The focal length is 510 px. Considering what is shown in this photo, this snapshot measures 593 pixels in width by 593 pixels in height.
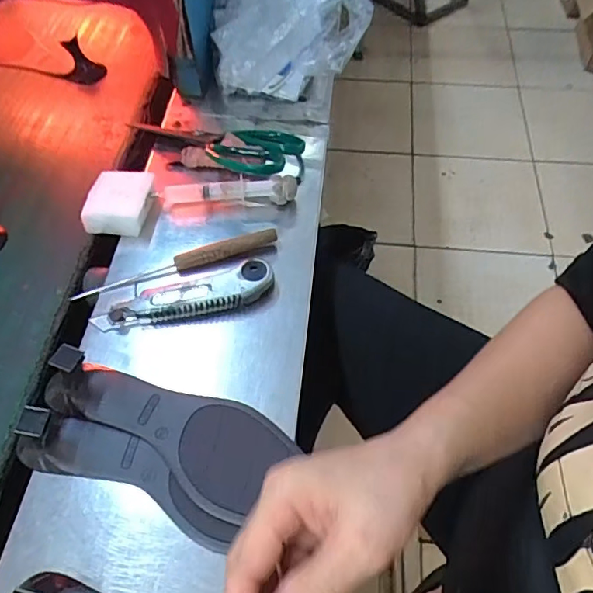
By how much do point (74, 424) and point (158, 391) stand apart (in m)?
0.069

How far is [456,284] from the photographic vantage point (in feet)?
4.808

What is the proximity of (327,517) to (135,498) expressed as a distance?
0.186 metres

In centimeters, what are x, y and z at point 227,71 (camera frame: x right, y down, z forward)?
(-8.5, -27.9, 63.8)

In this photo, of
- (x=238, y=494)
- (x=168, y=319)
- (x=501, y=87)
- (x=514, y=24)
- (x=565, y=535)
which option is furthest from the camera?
(x=514, y=24)

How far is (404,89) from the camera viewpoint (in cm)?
199.3

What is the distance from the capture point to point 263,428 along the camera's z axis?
0.401m

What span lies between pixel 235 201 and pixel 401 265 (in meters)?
1.026

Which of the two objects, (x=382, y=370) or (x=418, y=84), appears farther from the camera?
(x=418, y=84)

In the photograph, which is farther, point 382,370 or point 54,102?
point 54,102

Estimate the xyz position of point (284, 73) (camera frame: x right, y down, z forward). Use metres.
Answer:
(-0.015, -0.272, 0.626)

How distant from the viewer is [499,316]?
140.2 cm

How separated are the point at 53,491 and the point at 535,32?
2.541 metres

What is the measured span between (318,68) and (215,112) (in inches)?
5.48

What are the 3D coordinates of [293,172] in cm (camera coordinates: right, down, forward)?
(-0.4, -14.0, 58.0)

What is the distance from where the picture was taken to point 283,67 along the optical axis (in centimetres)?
61.8

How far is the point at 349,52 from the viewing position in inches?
23.01

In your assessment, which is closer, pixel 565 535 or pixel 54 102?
pixel 565 535

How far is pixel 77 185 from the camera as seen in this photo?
607 mm

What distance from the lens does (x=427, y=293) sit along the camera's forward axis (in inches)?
57.10

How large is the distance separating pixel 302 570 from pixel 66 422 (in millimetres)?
252

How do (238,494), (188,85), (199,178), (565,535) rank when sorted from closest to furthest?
(565,535) → (238,494) → (199,178) → (188,85)

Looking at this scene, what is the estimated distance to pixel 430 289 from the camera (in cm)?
145.7
